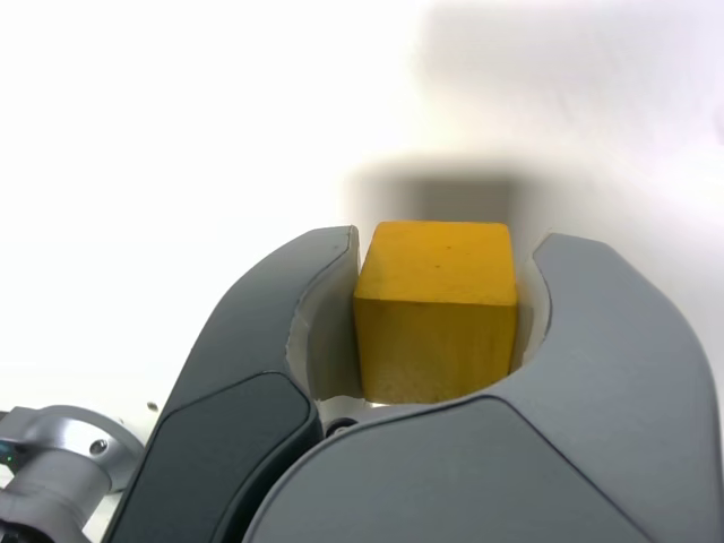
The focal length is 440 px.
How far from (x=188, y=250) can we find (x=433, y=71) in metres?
0.161

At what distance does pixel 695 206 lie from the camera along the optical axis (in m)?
0.191

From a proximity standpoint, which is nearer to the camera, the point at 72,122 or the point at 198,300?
the point at 72,122

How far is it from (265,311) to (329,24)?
0.452 ft

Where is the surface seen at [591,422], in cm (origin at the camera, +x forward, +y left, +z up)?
(5.9, -3.1, -2.0)

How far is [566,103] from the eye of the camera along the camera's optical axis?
17.7 cm

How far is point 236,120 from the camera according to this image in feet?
0.668

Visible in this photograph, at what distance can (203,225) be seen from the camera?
238 millimetres

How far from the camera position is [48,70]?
0.674 feet

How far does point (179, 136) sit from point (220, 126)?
0.075 feet

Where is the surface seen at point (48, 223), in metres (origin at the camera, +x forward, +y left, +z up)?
(0.255, 0.181, 0.028)

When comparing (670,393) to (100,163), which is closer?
(670,393)

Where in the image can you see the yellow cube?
(437, 312)

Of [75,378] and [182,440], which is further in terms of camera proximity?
[75,378]

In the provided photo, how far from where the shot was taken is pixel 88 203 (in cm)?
24.3

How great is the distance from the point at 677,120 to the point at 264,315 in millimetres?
182

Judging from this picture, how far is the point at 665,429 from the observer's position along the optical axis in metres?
0.057

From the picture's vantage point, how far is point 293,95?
0.193m
